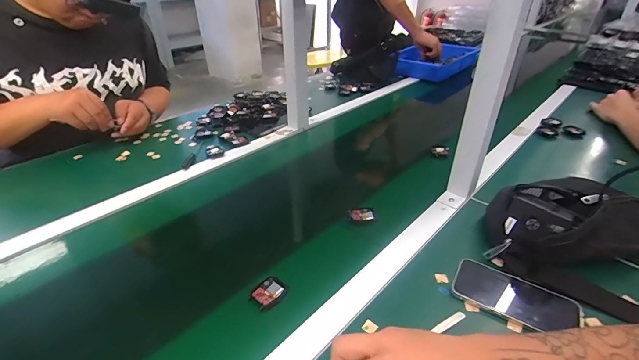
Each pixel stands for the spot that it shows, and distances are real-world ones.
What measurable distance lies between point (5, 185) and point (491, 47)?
3.953ft

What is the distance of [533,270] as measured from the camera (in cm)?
47.6

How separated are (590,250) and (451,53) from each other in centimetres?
122.8

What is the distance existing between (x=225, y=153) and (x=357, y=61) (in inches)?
26.07

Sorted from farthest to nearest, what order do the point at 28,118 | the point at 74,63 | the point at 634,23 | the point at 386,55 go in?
the point at 634,23
the point at 386,55
the point at 74,63
the point at 28,118

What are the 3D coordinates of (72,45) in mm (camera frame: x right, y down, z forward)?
(-618, -337, 852)

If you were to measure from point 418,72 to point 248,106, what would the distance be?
2.268ft

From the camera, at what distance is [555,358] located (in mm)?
300

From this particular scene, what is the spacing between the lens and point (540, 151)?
0.856 meters

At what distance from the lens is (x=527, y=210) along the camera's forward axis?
48.1 cm

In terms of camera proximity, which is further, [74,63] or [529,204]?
[74,63]

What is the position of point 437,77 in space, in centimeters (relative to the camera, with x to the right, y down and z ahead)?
(44.1, -38.2, 126.9)

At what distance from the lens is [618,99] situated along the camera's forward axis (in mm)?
900

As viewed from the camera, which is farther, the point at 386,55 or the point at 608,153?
the point at 386,55

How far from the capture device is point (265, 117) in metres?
0.943

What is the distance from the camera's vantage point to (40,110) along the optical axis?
0.746 metres

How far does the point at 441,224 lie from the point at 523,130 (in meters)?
0.501

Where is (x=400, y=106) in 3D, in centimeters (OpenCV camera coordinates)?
(31.5, -28.6, 132.3)

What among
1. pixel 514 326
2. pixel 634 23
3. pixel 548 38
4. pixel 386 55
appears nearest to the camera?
pixel 514 326

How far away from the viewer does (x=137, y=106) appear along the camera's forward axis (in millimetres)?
869

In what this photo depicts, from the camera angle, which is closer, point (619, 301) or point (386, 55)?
point (619, 301)

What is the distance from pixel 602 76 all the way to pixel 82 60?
162.3 centimetres

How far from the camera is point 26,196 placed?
0.733 meters
